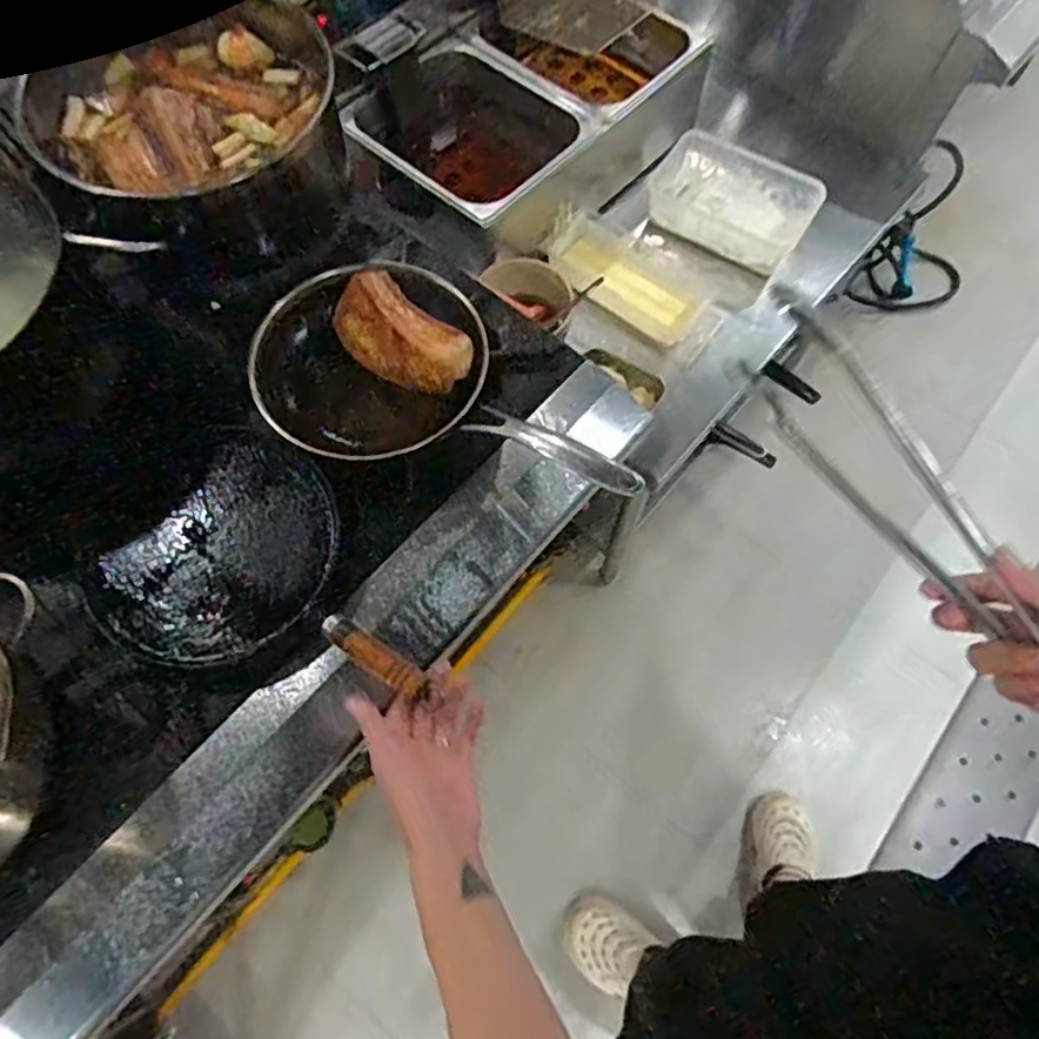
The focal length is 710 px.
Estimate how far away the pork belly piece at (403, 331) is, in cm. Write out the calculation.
Endpoints: (346, 283), (466, 377)
True size ≈ 16.3 cm
Size in the image = √((466 - 346)² + (377 - 283)²) = 152 px
Distance from the camera = focal length · true size / size in the image = 710 · 16.3 / 152 = 76.1 cm
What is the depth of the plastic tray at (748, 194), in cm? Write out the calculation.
Endpoints: (655, 169), (804, 234)
True size ≈ 26.9 cm
Size in the image = √((804 - 655)² + (234 - 169)²) = 163 px
Distance from the camera = focal length · true size / size in the image = 710 · 26.9 / 163 = 117.2 cm
